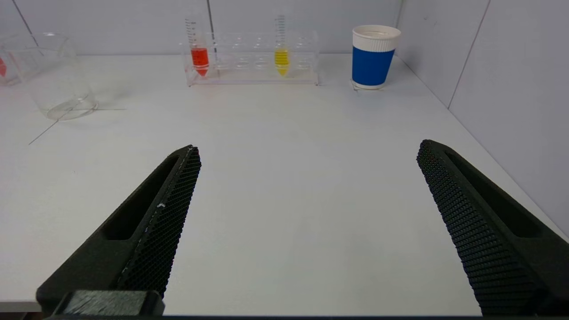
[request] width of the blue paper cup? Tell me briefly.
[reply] Maybe 0.063 m.
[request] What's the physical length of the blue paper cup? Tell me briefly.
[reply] Around 0.107 m long.
